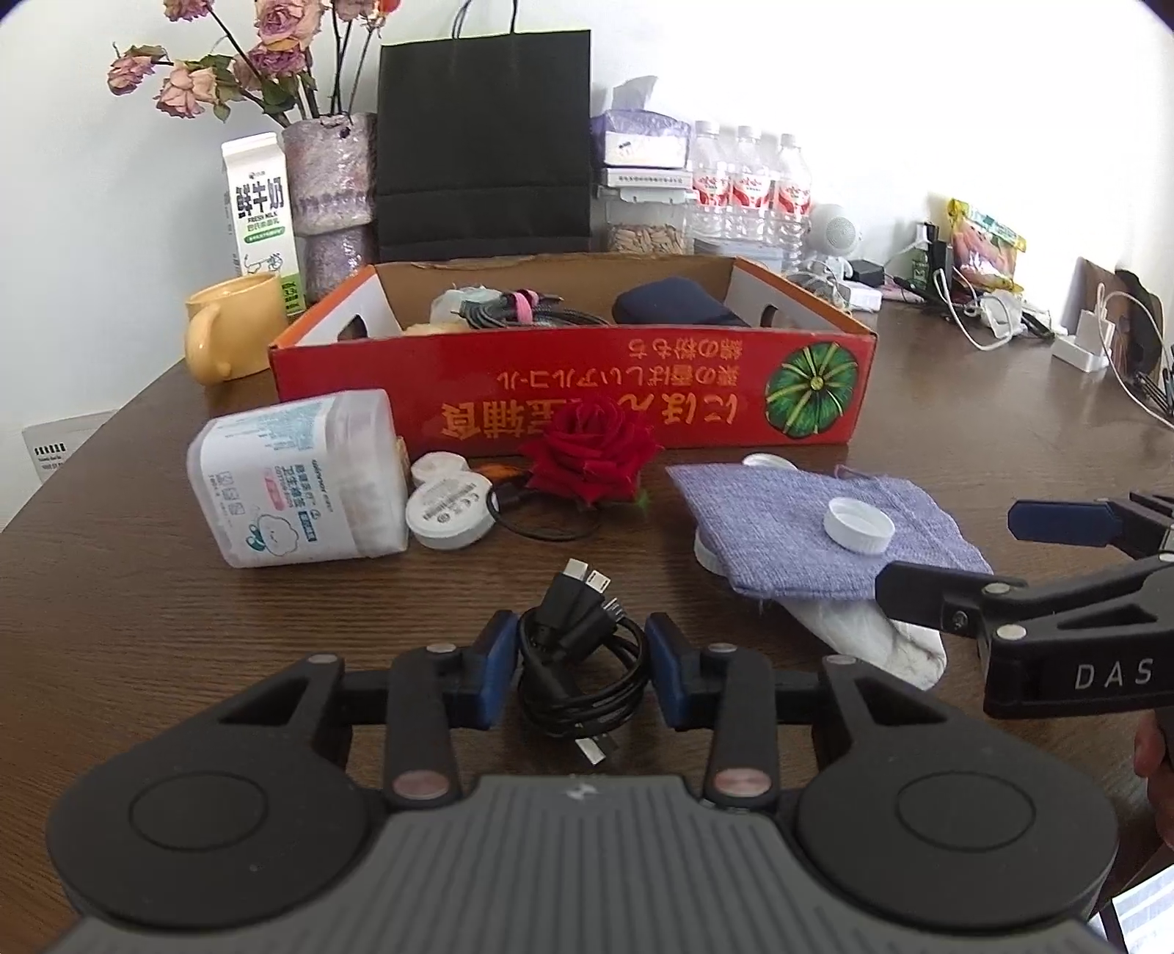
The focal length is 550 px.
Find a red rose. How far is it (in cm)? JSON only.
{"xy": [593, 448], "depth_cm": 22.9}
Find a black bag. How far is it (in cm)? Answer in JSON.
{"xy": [483, 166], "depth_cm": 54.6}
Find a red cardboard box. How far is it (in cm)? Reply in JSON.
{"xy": [789, 382], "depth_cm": 27.7}
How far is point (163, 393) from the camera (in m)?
0.389
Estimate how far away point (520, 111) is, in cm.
51.3
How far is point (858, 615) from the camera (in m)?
0.169
